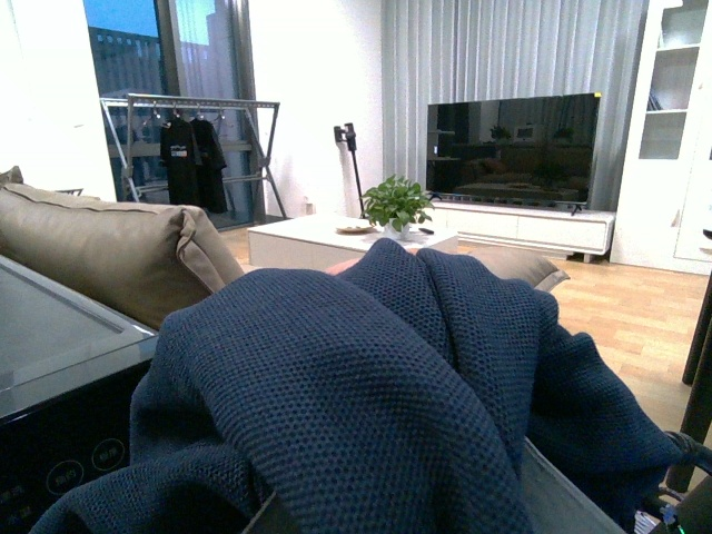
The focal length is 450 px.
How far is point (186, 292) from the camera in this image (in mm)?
680

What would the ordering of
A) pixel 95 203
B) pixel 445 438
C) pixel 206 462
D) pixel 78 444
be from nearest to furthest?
pixel 445 438
pixel 206 462
pixel 78 444
pixel 95 203

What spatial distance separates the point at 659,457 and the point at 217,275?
0.66 metres

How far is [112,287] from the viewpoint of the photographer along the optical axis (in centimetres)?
70.9

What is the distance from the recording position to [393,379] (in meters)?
0.06

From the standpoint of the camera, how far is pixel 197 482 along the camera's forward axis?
3.28 inches

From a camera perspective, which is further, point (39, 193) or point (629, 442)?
point (39, 193)

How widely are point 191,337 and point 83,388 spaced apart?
0.763 feet

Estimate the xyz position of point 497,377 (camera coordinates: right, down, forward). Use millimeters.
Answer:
(23, 17, 72)

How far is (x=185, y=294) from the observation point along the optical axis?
68.3 centimetres

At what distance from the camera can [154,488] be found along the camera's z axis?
0.294ft

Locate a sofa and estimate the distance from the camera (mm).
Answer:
(101,246), 720 mm

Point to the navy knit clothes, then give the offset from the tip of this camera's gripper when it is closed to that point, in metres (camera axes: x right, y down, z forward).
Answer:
(367, 389), offset (-0.009, -0.002, -0.040)

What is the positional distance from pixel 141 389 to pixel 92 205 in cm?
85.9

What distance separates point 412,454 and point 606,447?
0.06m

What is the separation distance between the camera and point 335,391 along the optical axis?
0.06 meters

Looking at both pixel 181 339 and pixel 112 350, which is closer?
pixel 181 339

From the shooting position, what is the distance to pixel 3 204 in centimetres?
98.9

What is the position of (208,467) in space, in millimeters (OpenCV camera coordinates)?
(-27, 36, 81)
